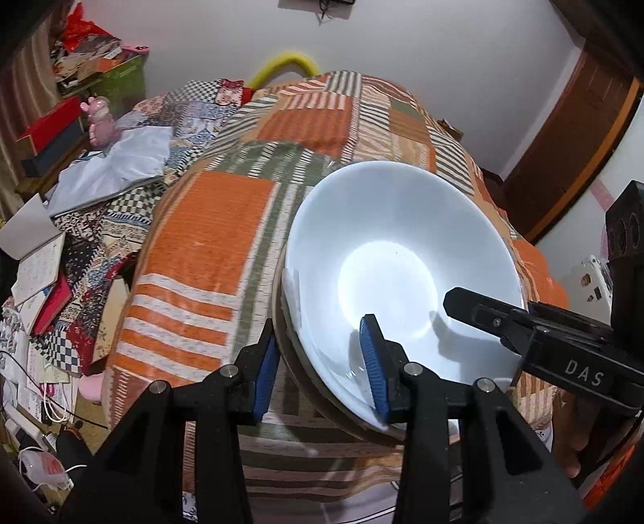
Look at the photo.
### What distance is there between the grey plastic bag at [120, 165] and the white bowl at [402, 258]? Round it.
Estimated: 67 cm.

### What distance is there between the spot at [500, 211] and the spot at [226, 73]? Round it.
Estimated: 162 cm.

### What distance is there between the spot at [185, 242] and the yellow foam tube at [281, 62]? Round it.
Estimated: 146 cm.

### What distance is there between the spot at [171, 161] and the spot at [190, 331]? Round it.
Estimated: 56 cm.

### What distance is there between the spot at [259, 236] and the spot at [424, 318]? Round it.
Estimated: 19 cm.

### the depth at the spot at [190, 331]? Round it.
The camera is 18 cm from the spot at [190, 331].

